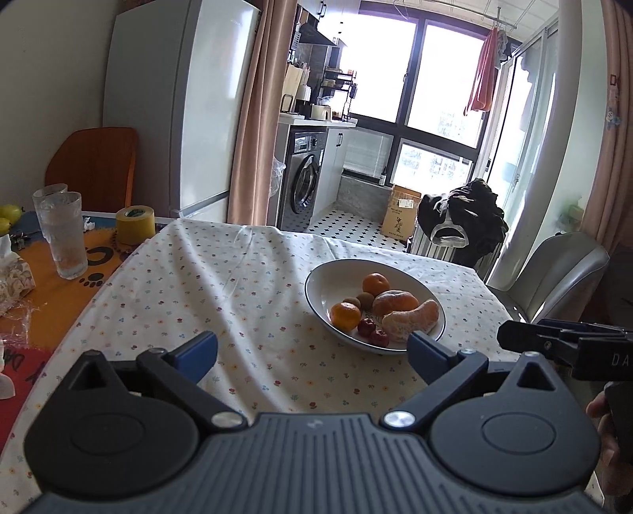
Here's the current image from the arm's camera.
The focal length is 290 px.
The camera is two hundred sixty-two millimetres above the table.
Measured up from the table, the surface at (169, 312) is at zero millimetres.
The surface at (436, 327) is thirty millimetres above the table.
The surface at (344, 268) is thirty-two millimetres above the table.
